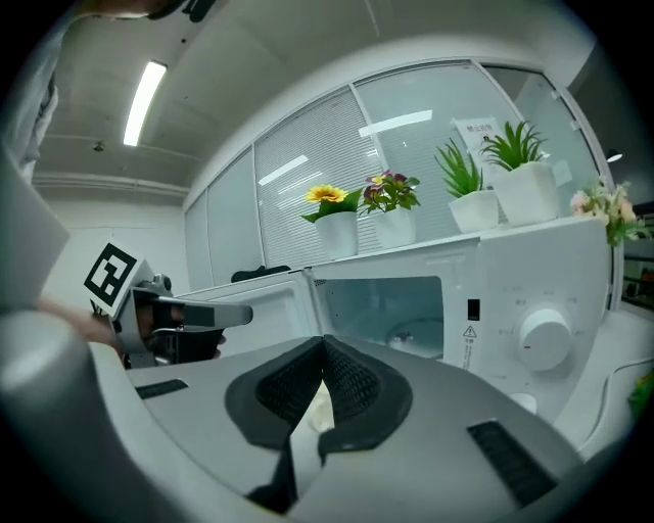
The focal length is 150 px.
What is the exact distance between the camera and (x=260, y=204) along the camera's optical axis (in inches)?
51.01

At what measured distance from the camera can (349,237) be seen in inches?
13.15

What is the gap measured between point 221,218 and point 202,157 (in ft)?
4.614

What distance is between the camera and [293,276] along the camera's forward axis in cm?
35.3

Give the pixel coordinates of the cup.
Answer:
(319, 409)

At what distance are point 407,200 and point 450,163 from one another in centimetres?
10.0

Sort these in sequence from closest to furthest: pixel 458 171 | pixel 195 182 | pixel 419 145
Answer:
pixel 458 171, pixel 419 145, pixel 195 182

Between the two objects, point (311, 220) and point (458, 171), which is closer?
point (458, 171)

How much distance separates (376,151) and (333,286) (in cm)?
91.4

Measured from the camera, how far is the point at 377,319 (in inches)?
17.50

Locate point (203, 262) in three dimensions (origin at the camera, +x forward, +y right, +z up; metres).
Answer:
(1.873, -1.748, -0.031)

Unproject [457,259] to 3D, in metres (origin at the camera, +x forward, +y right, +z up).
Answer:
(0.118, 0.122, 0.000)

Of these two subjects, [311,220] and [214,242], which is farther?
[214,242]

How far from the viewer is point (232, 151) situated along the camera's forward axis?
58.50 inches

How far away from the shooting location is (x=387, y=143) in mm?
793

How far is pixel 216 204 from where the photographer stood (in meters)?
1.662

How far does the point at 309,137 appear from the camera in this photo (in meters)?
1.047

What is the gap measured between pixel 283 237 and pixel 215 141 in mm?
2136
